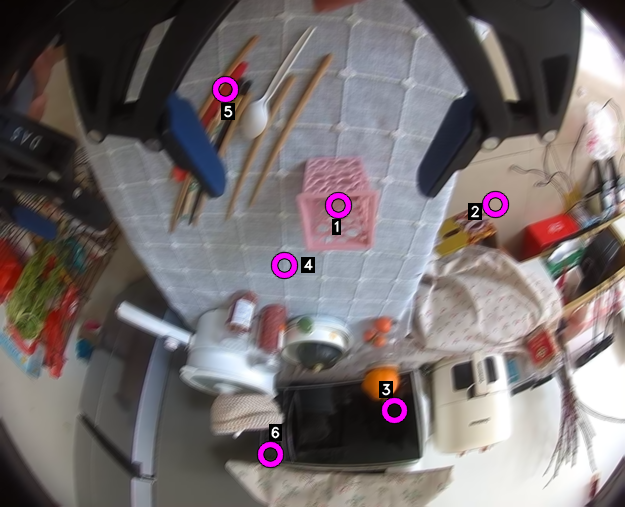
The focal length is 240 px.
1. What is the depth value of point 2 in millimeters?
658 mm
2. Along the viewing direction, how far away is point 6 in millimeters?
499 mm
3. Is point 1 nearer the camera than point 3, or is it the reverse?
Point 1
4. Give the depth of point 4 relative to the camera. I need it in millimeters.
432 mm
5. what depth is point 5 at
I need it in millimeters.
206 mm
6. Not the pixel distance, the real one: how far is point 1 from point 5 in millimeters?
211 mm
